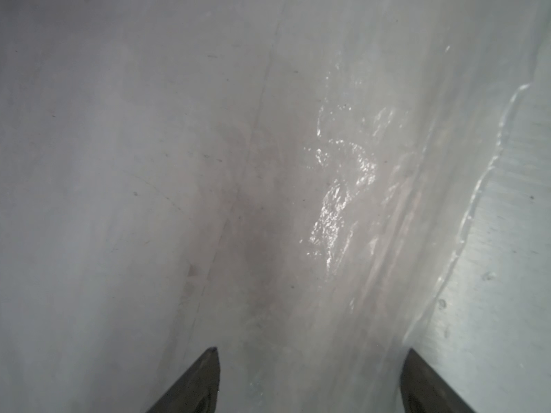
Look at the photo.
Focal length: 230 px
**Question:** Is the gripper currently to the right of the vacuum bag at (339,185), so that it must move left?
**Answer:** nope

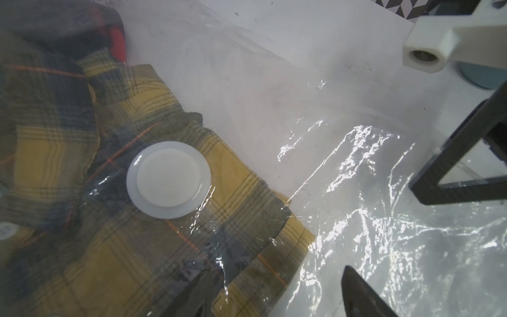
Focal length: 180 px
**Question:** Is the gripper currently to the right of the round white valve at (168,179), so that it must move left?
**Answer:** yep

